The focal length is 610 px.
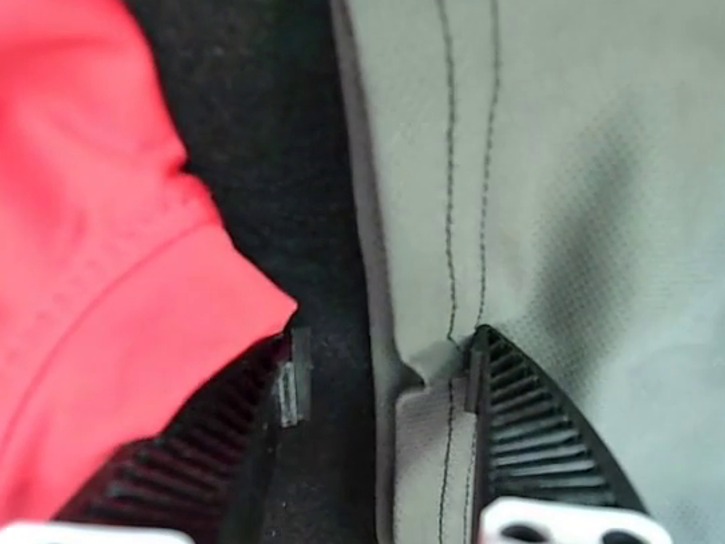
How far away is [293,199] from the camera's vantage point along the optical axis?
0.130 meters

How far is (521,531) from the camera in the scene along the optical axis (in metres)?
0.077

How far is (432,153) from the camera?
11.2 cm

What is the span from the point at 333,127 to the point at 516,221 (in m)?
0.041

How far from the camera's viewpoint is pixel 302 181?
0.128 metres

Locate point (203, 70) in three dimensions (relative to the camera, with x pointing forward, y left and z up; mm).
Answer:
(118, 31, 39)

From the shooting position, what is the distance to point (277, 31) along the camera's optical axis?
0.116 m

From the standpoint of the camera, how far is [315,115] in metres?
0.123

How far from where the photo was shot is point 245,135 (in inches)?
4.89

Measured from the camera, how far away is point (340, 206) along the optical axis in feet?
0.431

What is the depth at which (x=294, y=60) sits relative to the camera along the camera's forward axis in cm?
11.8

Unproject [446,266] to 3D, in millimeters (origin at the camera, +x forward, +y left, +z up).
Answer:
(120, -17, 1)

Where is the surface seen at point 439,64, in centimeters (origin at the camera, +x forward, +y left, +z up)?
(10.6, -1.3, 3.6)
